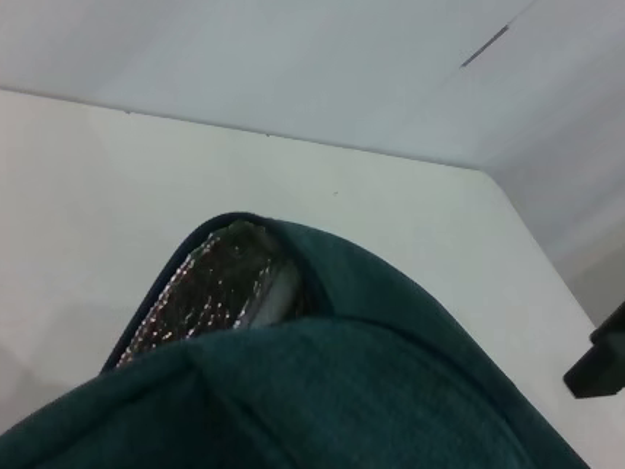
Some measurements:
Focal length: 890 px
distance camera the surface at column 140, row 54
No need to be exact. That's 477 mm.
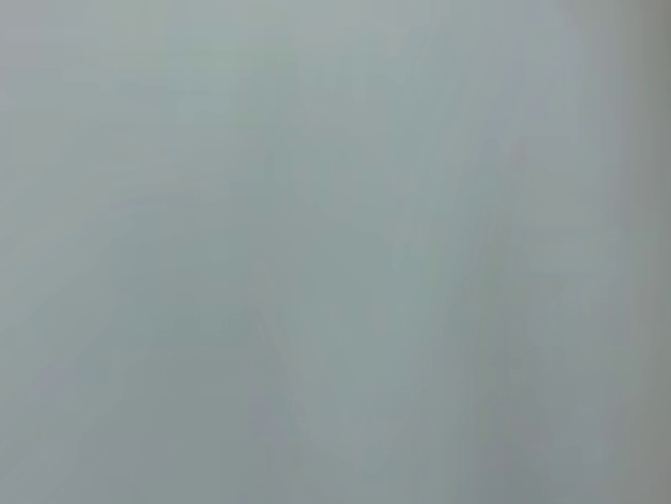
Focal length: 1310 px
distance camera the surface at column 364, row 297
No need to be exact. That's 1034 mm.
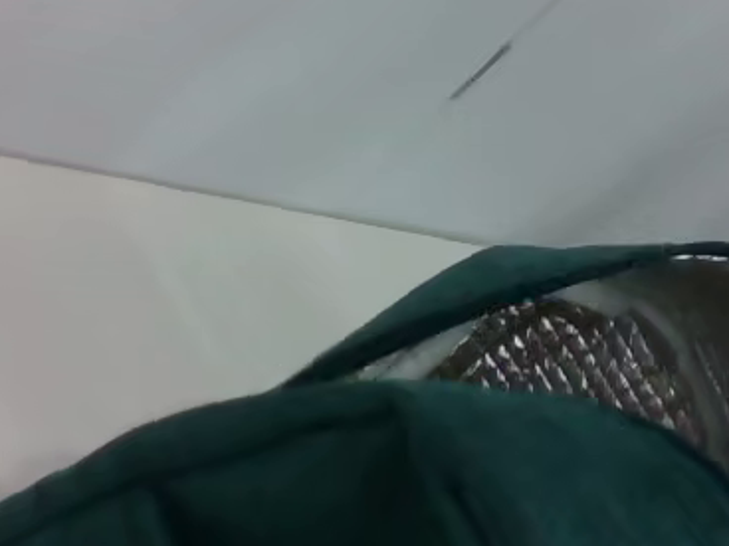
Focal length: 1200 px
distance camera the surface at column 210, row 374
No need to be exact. That's 522 mm.
